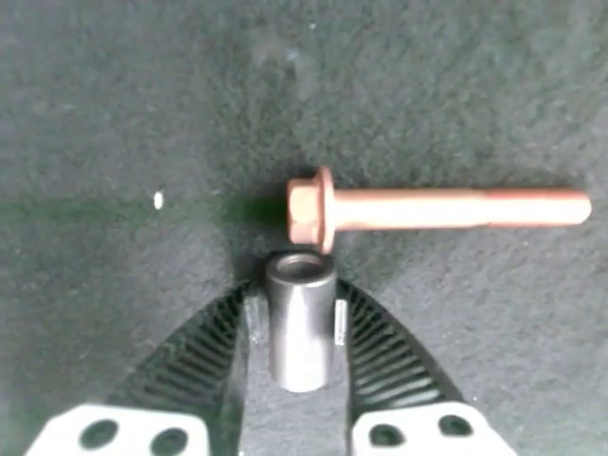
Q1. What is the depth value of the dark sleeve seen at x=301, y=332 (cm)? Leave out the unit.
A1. 12

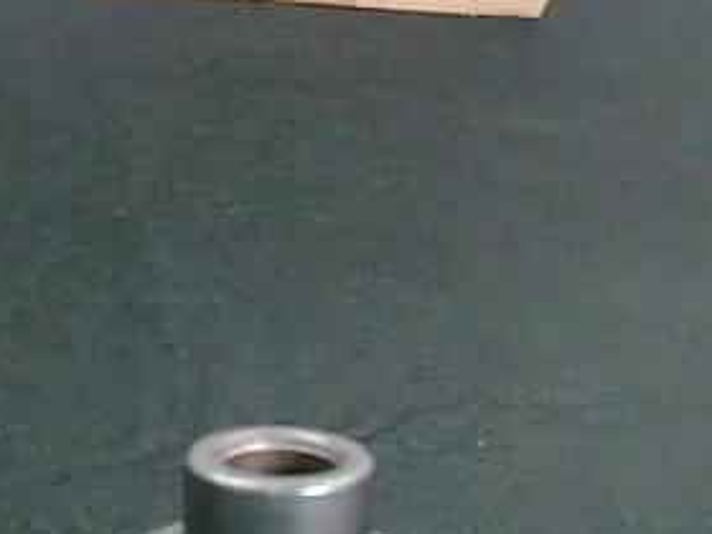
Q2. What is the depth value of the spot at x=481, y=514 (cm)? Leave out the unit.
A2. 32

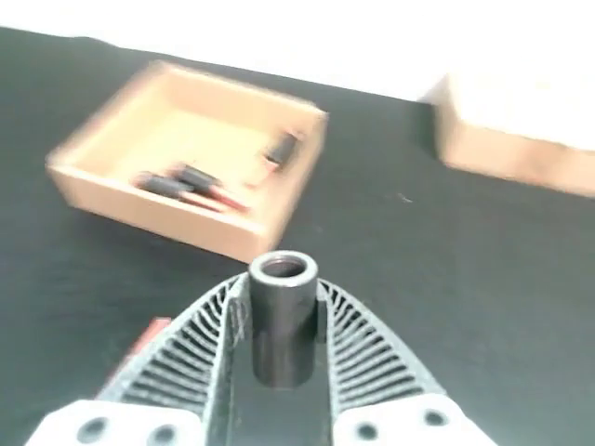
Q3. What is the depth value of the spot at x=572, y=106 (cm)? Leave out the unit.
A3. 43

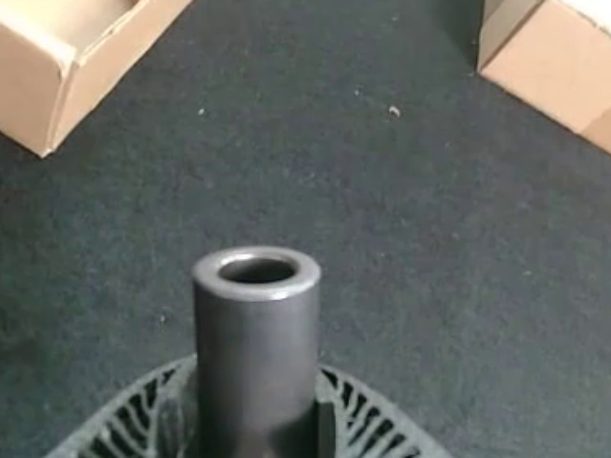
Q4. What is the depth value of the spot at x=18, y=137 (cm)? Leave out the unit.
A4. 22

